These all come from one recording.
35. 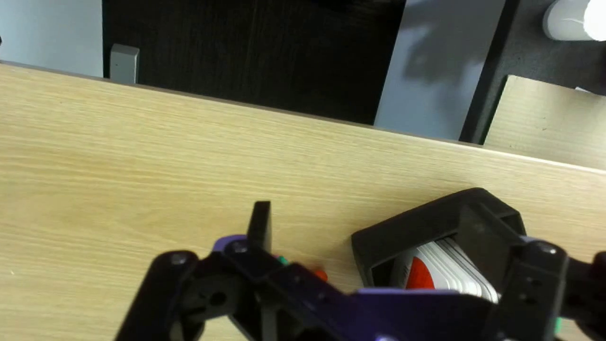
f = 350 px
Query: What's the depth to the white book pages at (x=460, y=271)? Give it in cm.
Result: ~34.1 cm
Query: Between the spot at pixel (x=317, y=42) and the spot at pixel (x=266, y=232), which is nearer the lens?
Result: the spot at pixel (x=266, y=232)
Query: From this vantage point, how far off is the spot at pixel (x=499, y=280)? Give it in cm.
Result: ~13.0 cm
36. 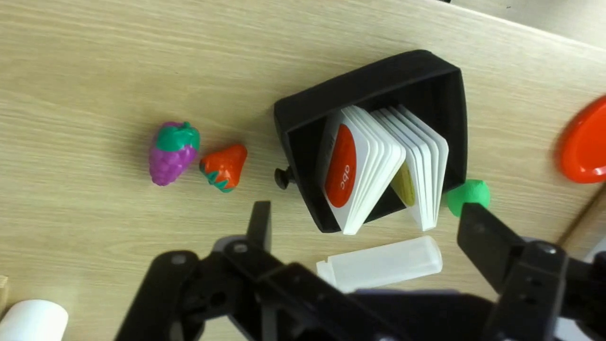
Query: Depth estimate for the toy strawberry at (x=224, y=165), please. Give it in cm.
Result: ~34.5 cm
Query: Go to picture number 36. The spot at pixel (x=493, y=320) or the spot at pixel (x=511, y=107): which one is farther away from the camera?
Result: the spot at pixel (x=511, y=107)
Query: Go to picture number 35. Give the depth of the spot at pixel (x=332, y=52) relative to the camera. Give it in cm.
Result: ~112.8 cm
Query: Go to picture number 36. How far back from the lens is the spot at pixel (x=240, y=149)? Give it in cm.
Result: ~36.5 cm
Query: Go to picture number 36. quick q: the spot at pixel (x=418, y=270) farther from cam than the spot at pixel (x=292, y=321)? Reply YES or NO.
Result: YES
